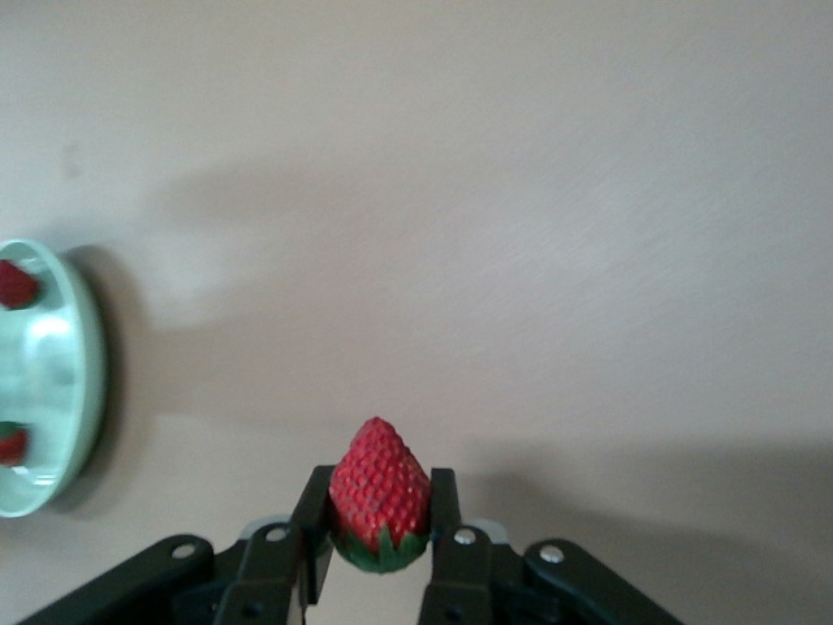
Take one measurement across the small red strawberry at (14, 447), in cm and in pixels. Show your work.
Physical size ≈ 3.1 cm
Opposite edges: (14, 423), (14, 465)
Size in the image = 465 − 423 = 42 px
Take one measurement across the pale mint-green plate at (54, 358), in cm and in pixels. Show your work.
Physical size ≈ 16.5 cm
Opposite edges: (52, 253), (52, 496)
Size in the image = 496 − 253 = 243 px
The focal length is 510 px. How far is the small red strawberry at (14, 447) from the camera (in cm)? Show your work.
Depth = focal length × physical size / size in the image = 510 × 3.1 / 42 = 37.6 cm
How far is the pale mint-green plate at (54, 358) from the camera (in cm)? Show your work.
Depth = focal length × physical size / size in the image = 510 × 16.5 / 243 = 34.6 cm
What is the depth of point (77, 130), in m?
0.396
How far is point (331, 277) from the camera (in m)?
0.256
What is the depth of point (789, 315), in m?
0.160
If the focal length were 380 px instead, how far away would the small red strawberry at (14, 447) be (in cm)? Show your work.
Depth = focal length × physical size / size in the image = 380 × 3.1 / 42 = 28.0 cm
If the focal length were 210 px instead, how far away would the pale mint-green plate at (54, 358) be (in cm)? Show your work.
Depth = focal length × physical size / size in the image = 210 × 16.5 / 243 = 14.3 cm
